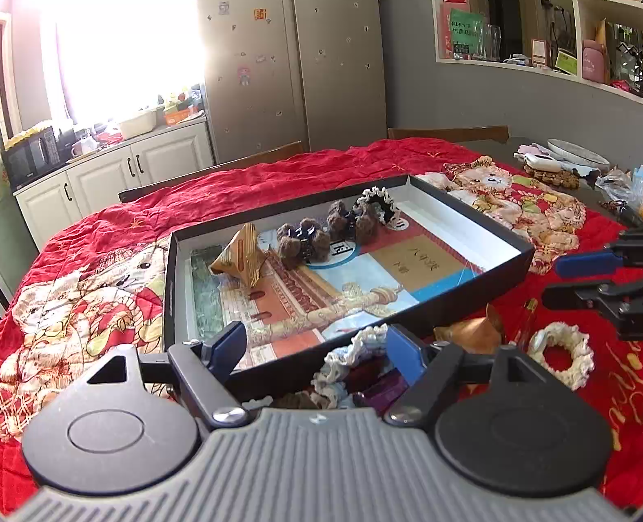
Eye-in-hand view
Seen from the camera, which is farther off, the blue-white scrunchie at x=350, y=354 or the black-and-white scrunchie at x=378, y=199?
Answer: Looks like the black-and-white scrunchie.
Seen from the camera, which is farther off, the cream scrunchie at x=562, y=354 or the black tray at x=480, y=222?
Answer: Looks like the black tray.
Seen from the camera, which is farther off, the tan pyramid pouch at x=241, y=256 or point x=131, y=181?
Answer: Looks like point x=131, y=181.
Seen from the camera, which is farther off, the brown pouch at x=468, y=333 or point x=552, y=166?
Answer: Looks like point x=552, y=166.
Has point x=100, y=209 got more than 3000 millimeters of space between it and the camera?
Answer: No.
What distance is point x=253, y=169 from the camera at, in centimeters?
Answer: The camera is 56.9 centimeters from point x=253, y=169.
